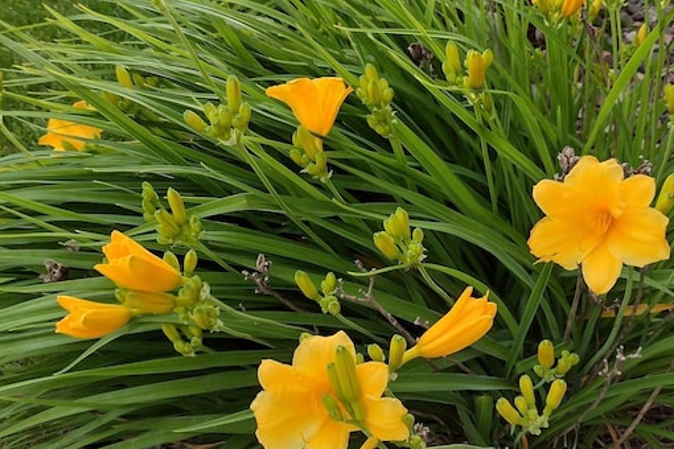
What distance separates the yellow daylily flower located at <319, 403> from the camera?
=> 53.8 centimeters.
